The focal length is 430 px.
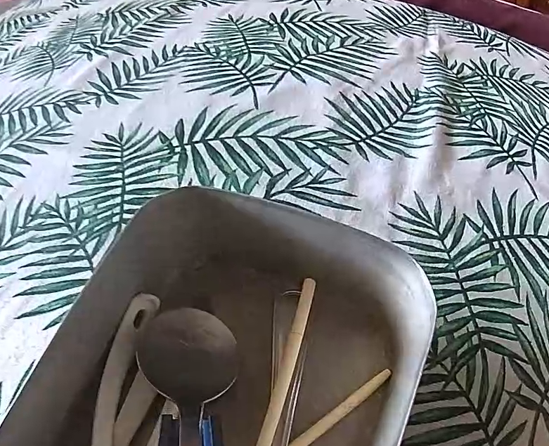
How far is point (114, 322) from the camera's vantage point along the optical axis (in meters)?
0.168

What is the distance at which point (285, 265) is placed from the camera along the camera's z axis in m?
0.192

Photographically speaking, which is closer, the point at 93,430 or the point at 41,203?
the point at 93,430

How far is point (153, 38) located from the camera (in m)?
0.397

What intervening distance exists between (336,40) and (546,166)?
0.213 m

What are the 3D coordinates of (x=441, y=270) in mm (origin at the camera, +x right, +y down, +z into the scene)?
(90, 21, 220)

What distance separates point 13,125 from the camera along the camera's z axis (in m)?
0.315

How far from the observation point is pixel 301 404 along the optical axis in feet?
0.560

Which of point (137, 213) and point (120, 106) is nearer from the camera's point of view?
point (137, 213)

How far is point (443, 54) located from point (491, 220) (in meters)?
0.215

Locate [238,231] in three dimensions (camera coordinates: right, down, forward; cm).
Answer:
(-1.5, 0.4, 18.7)

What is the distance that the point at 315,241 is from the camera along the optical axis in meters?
0.175

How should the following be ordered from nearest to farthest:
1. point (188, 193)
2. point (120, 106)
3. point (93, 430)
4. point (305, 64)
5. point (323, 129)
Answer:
point (93, 430) < point (188, 193) < point (323, 129) < point (120, 106) < point (305, 64)

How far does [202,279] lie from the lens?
20.7cm

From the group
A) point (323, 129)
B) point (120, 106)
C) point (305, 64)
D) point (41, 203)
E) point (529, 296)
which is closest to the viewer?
point (529, 296)

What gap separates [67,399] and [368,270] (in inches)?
5.13

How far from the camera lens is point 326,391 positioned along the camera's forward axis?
0.573ft

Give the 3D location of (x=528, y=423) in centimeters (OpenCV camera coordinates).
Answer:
(12.8, 8.5, 16.8)

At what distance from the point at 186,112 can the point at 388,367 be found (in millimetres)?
222

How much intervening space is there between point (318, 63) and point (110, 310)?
0.273 metres

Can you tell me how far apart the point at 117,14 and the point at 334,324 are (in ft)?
1.459

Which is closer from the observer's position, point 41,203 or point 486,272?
point 486,272

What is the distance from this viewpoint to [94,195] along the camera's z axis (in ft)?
0.831
